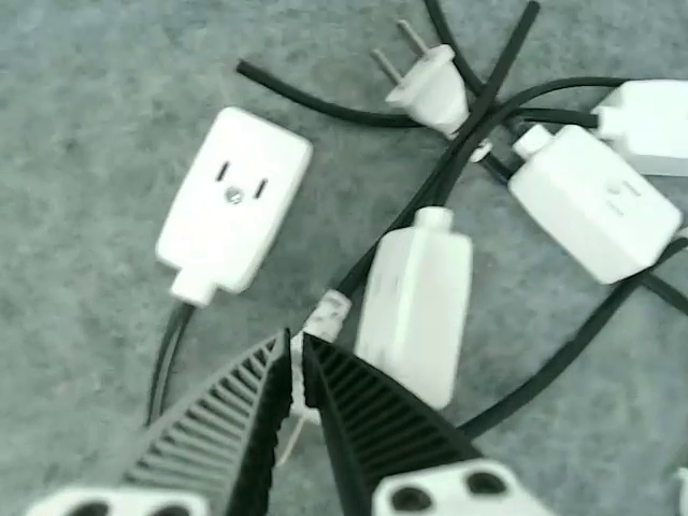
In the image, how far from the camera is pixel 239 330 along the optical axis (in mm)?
154

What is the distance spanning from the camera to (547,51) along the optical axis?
18.9cm

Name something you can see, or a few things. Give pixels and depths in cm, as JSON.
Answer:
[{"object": "small plug", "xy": [326, 314], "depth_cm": 15.2}, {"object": "outlet socket", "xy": [234, 200], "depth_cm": 14.0}, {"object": "white block", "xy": [414, 307], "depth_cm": 13.4}]

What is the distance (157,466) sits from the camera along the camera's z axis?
0.081 meters

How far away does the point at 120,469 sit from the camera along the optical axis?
80mm

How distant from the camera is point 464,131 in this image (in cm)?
16.5

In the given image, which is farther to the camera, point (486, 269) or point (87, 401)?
point (486, 269)

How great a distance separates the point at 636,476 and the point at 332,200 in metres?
0.142

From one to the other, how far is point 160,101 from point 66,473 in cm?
11.8

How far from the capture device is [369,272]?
16.3 cm

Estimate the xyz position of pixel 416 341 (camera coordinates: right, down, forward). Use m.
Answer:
(0.020, 0.023, 0.133)

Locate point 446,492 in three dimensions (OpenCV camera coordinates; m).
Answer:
(0.016, 0.035, 0.073)

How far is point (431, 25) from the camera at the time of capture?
0.182m

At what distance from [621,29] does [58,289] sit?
22.9 centimetres

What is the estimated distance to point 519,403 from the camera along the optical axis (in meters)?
0.157

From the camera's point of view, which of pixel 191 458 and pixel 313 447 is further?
pixel 313 447

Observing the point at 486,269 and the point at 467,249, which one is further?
the point at 486,269

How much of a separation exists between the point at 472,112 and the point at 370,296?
7.3cm
